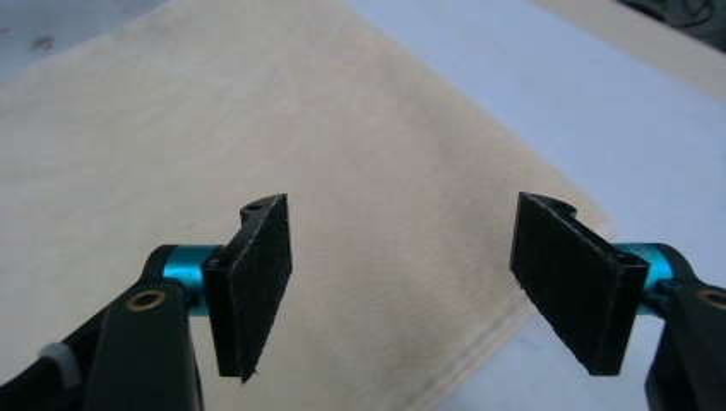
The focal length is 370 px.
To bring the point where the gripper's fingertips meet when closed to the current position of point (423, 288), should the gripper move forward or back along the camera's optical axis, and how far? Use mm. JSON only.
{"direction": "forward", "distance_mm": 69}

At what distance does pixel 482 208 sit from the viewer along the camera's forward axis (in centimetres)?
20.1

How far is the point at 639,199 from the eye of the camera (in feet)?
0.644

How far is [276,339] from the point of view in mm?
173

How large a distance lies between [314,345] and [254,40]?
237 mm

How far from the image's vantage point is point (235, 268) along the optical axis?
7.0cm

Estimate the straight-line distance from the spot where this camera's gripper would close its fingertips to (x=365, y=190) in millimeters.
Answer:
100

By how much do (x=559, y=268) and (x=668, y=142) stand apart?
19.3 cm

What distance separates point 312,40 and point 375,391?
0.805ft

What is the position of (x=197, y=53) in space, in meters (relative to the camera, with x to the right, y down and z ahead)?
(-0.128, -0.117, 0.288)

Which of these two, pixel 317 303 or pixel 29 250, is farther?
pixel 29 250

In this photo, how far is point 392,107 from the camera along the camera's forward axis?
0.243 meters

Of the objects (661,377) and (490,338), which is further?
(490,338)

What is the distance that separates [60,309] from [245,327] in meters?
0.178

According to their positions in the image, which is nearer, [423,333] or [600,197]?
[423,333]

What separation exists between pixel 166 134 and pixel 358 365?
0.192 meters

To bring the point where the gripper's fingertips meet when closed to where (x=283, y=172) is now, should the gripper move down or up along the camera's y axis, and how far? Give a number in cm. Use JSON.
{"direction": "up", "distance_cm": 2.6}

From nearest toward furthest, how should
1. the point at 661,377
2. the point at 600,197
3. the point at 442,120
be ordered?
the point at 661,377 < the point at 600,197 < the point at 442,120

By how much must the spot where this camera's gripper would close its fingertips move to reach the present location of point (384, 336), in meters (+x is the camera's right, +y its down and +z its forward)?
(0.001, 0.054, 0.059)

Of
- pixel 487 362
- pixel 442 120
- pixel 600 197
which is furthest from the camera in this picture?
pixel 442 120

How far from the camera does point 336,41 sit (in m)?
0.282

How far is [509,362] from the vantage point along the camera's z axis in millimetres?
163

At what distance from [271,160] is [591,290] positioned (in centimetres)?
19.0

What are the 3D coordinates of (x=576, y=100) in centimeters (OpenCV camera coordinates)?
(13.6, -6.7, 23.5)

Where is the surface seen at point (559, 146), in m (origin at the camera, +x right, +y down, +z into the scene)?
(0.115, -0.034, 0.217)

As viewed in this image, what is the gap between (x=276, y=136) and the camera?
237mm

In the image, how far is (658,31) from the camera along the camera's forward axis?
27.1cm
